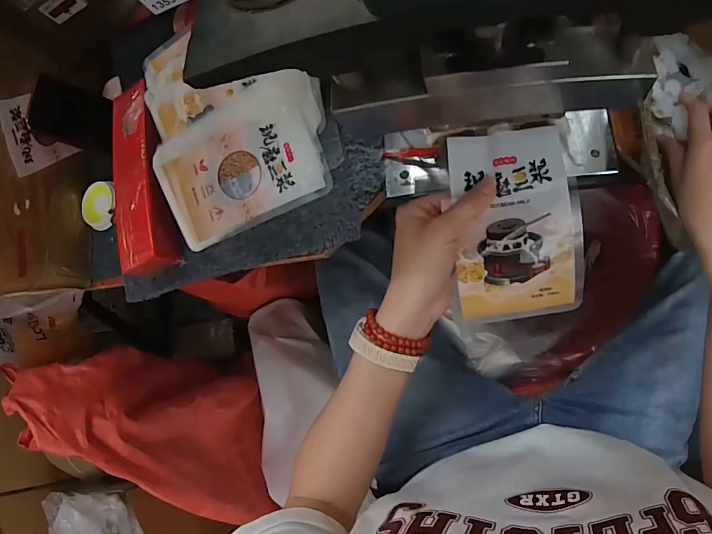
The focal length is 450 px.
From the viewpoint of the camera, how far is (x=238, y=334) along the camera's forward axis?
4.110 feet

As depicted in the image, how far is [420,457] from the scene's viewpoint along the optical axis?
501mm

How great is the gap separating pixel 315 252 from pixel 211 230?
0.126m

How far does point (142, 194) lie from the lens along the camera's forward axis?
0.464 m

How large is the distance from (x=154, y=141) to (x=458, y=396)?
478mm

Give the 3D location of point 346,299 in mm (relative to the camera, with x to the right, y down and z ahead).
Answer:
(-13, 43, 600)

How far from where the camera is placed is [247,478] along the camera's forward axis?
836 millimetres

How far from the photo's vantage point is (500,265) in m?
0.340

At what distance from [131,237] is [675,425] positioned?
2.179ft

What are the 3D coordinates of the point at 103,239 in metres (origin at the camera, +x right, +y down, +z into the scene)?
(-0.349, -0.033, 0.545)

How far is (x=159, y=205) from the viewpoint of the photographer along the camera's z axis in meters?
0.472

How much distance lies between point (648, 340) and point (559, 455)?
25.6cm

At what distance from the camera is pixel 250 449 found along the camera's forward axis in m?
0.873

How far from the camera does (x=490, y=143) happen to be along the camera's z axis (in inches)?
13.75

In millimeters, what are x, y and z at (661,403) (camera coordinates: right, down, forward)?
(345, 164, 416)

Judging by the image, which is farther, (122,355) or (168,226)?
(122,355)

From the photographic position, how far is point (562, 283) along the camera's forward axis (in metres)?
0.334

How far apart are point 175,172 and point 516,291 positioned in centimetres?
37.8

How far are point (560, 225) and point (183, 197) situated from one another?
1.263 ft
